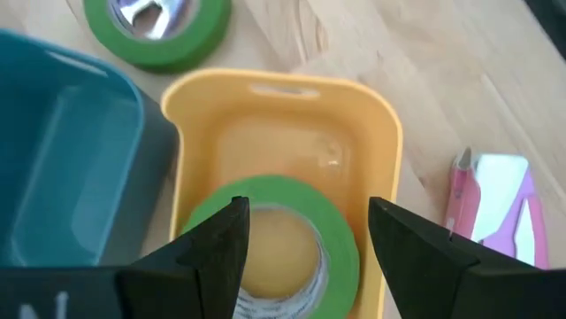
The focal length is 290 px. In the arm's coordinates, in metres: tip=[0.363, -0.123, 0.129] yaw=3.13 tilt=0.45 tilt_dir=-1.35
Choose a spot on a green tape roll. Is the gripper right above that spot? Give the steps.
Green tape roll: at (279, 190)
Going straight down, the gripper lands at: (314, 203)
Gap right in the picture ≈ -0.022 m
Gap up in the picture ≈ 0.008 m
Picture right, in the arm's axes = (cos(yaw), sin(yaw)) = (cos(3.13), sin(3.13)) = (-1.000, 0.012)
Picture up, in the arm's axes = (-sin(yaw), cos(yaw)) = (-0.012, -1.000)
Move = gap right × picture right + gap up × picture up = -0.022 × (-1.000, 0.012) + 0.008 × (-0.012, -1.000) = (0.022, -0.008) m
Goal = tip + move = (0.363, -0.123) + (0.022, -0.008) = (0.385, -0.131) m
Length of the move = √(0.022² + (-0.008)²) = 0.023 m
Lined up (within 0.02 m)? 0.023 ≥ 0.02, so no
